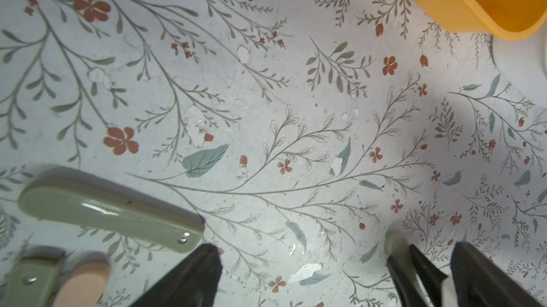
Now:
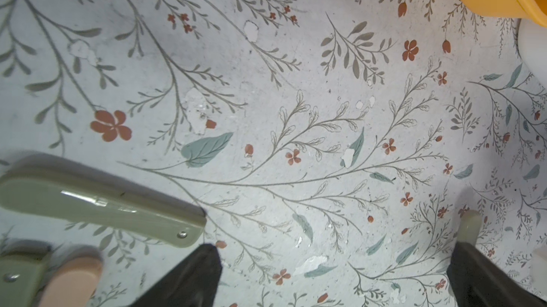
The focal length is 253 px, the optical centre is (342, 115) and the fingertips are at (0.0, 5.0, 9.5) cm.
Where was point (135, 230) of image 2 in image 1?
[140, 236]
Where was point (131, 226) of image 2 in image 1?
[137, 231]
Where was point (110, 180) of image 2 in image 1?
[119, 189]
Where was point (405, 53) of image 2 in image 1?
[384, 69]
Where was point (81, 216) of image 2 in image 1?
[92, 222]
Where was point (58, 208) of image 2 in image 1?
[73, 215]
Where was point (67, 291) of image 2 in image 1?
[78, 294]
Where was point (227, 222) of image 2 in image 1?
[224, 229]
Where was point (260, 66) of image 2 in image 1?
[252, 84]
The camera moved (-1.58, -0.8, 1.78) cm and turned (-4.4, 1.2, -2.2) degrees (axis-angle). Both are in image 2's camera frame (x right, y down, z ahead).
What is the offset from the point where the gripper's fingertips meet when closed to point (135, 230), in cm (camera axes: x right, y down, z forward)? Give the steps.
Same point in image 1: (140, 236)
Lens distortion: small
With the camera's turn undone = (140, 236) rotated by (4.4, -1.2, 2.2) degrees = (134, 207)
Parallax in y = 207 - 230 = -23 px
Pixels from centre = 207 - 115 = 92 px
Depth = (focal length * move down - pixels from centre * move ahead) / parallax = (253 * (-0.8) - 92 * 1.78) / (-23) = (-202.4 - 163.76) / (-23) = -366.16 / (-23) = 15.9 cm
Right of the camera: about -13.0 cm
Down from the camera: about 6.8 cm
From the fingertips = (right, down, depth) - fingertips = (-13.0, 6.8, 15.9) - (0.0, 5.0, 9.5) = (-13.0, 1.8, 6.4) cm
If I closed now, would that point be between the fingertips? no
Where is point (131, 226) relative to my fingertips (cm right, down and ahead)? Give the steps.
Same point in image 1: (137, 231)
Lens distortion: small
With the camera's turn undone = (137, 231) rotated by (4.4, -1.2, 2.2) degrees = (131, 202)
Parallax in y = 202 - 226 = -24 px
Pixels from centre = 202 - 115 = 87 px
Depth = (focal length * move down - pixels from centre * move ahead) / parallax = (253 * (-0.8) - 87 * 1.78) / (-24) = (-202.4 - 154.86) / (-24) = -357.26 / (-24) = 14.9 cm
Right of the camera: about -12.4 cm
Down from the camera: about 6.1 cm
From the fingertips = (right, down, depth) - fingertips = (-12.4, 6.1, 14.9) - (0.0, 5.0, 9.5) = (-12.4, 1.1, 5.4) cm
If I closed now, would that point be between the fingertips? no
